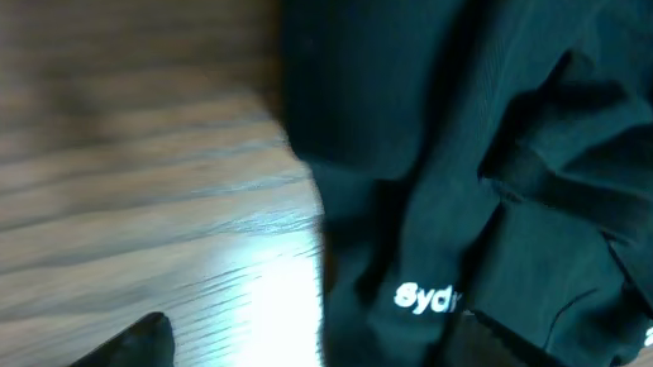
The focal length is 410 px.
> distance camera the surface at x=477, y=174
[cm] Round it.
14 cm, roughly.
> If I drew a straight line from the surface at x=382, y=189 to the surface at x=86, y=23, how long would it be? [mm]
Estimated: 116 mm.
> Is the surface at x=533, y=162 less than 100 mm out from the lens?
No.
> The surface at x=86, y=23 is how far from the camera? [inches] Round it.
The surface at x=86, y=23 sits about 5 in away.
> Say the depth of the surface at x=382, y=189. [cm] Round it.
Its depth is about 16 cm.
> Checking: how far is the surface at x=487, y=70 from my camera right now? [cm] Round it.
Roughly 13 cm from the viewpoint.
